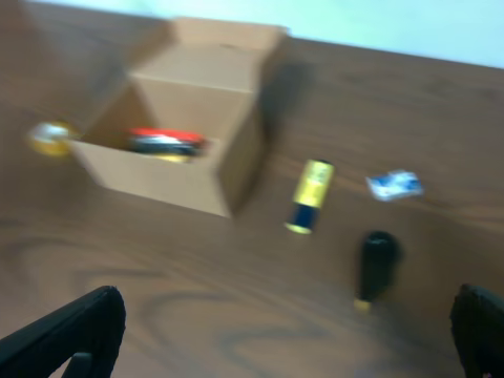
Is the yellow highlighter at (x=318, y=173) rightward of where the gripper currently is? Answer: yes
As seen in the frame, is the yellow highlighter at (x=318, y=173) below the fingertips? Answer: No.
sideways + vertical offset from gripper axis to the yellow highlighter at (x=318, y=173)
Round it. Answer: Move the gripper 4 cm right and 10 cm down.
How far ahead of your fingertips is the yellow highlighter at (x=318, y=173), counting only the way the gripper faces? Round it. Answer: Something like 36 cm.
